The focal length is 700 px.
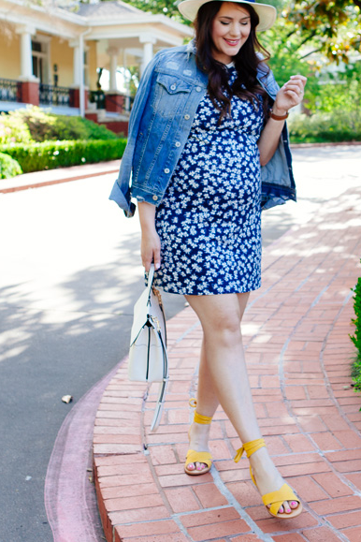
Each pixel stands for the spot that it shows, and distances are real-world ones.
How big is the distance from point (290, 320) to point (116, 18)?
2342 cm

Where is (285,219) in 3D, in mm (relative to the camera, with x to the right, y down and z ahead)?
(1541, -753, 10139)

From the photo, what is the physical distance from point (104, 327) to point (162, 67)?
2.93 meters

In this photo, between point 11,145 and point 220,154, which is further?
point 11,145

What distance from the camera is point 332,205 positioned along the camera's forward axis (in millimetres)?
11306

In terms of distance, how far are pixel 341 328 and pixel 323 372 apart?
0.85m

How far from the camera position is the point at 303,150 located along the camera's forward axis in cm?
2820

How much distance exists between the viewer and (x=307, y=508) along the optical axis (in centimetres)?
265

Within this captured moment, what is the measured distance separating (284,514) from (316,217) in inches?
310

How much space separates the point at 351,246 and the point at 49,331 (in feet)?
12.9

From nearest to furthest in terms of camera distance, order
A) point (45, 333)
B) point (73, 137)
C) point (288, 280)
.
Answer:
point (45, 333)
point (288, 280)
point (73, 137)

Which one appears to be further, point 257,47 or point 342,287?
point 342,287

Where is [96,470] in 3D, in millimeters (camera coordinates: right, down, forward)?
(-345, 823, 3007)

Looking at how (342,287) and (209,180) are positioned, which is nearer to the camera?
(209,180)

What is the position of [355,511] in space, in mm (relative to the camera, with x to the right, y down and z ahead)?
(642, 874, 2610)

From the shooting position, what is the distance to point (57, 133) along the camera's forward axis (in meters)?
20.4

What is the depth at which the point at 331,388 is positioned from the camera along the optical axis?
3.75 metres

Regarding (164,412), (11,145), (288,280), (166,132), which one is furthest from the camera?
(11,145)

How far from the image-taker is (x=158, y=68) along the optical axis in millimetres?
2563

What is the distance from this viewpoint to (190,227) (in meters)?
2.56

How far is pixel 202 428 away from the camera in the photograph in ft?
9.70

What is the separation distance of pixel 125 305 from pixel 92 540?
3.08m

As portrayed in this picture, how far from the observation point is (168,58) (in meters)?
2.58
